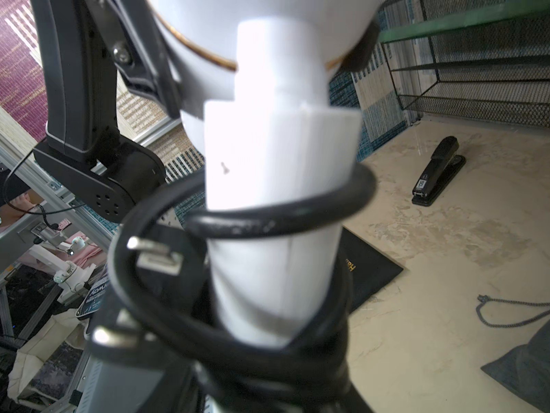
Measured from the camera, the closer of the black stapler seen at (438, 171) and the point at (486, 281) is the point at (486, 281).
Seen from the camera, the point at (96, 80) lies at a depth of 20.6 centimeters.
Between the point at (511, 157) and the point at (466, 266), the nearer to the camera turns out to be the point at (466, 266).
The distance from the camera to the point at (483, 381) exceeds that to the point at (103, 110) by 8.2 centimeters.
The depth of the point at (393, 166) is 67.5 centimeters.
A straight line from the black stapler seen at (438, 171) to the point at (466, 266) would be 20.3 centimeters long.
